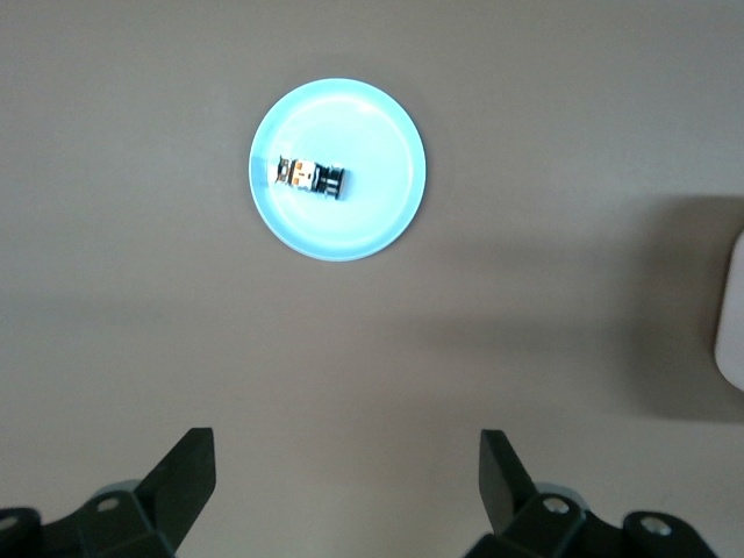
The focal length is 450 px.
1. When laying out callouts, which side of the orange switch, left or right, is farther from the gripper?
Left
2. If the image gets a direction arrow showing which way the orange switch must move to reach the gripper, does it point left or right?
Right
